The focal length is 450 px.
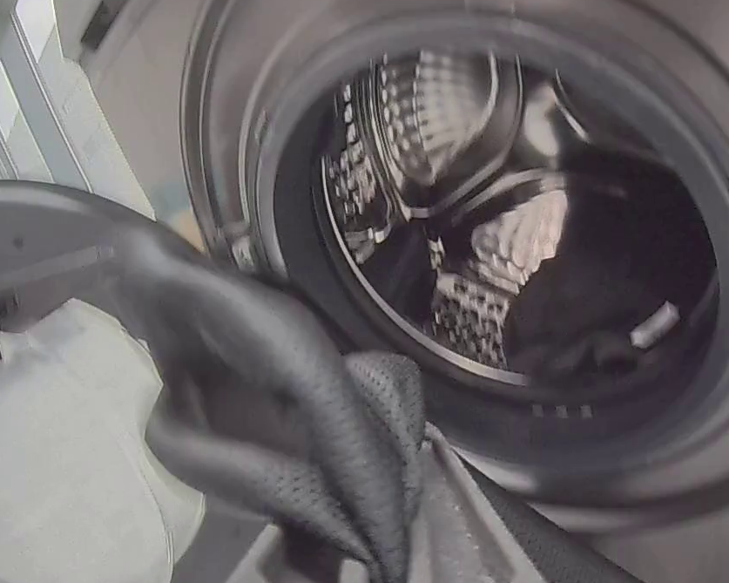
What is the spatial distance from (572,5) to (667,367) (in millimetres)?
221

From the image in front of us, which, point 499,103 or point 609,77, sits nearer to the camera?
point 609,77

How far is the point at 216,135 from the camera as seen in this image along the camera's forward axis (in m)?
0.304

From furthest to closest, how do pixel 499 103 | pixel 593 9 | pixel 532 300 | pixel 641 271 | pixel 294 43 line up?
pixel 499 103
pixel 532 300
pixel 641 271
pixel 294 43
pixel 593 9

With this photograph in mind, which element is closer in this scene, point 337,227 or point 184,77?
point 184,77

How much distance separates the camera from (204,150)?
1.055 ft

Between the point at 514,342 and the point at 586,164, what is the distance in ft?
0.716

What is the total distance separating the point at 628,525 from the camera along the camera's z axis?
1.000ft

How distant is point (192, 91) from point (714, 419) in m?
0.390

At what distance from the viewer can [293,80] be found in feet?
0.763

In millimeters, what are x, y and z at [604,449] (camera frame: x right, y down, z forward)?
(155, 110, 278)

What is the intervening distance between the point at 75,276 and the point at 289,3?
0.252 meters

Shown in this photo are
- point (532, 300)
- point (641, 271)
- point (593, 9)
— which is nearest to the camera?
point (593, 9)

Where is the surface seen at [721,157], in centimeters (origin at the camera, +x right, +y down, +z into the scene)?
(14.1, -4.5, 14.3)

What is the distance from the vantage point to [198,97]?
28.7 cm

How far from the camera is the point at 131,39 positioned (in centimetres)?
28.5

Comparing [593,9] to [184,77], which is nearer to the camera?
[593,9]

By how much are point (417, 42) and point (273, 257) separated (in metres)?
0.206

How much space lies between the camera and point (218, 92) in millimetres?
276

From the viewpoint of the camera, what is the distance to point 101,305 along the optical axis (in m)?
0.328

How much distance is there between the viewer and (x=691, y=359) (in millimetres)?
230

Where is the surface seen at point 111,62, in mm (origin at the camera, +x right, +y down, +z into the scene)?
(-217, -183, 317)

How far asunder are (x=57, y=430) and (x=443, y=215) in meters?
0.492
